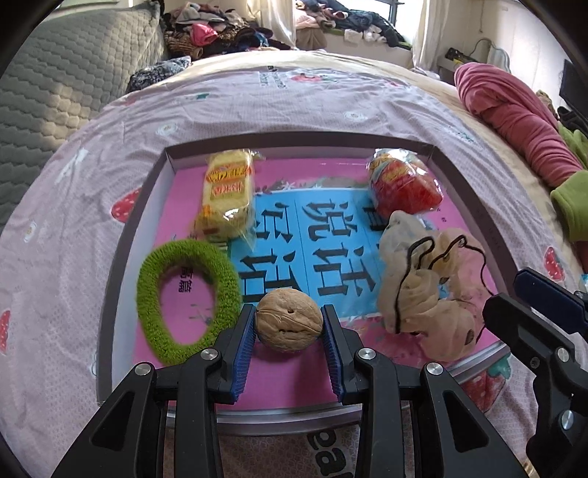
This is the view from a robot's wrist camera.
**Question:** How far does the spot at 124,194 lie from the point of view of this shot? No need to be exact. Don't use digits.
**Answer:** Nineteen centimetres.

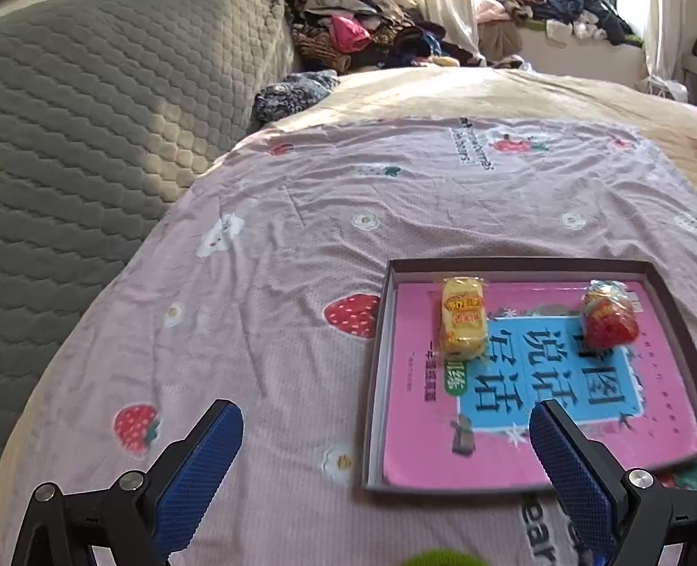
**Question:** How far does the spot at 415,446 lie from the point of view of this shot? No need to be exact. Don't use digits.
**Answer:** Twenty-five centimetres.

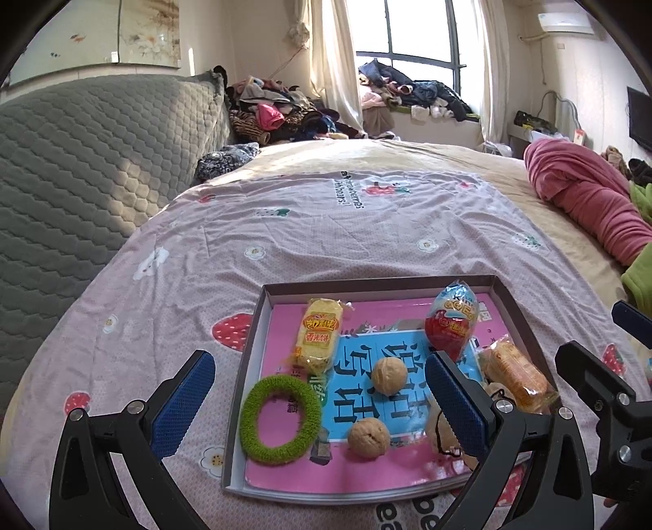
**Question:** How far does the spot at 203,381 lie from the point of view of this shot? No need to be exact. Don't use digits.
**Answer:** Ten centimetres.

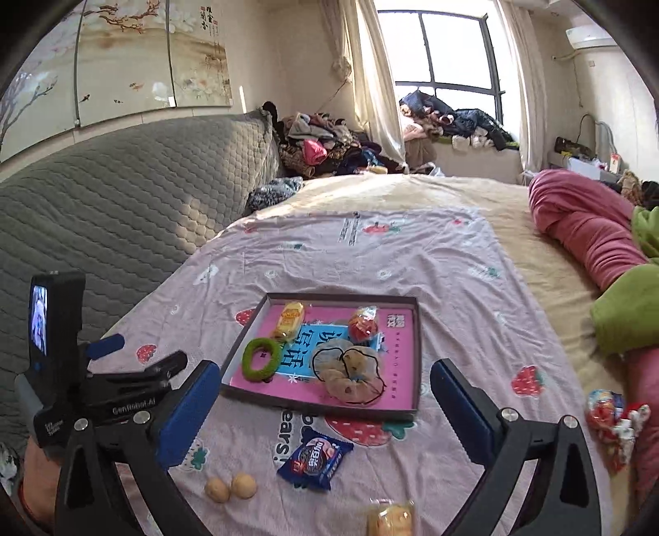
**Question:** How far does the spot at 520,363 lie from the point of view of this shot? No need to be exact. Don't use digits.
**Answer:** Thirty centimetres.

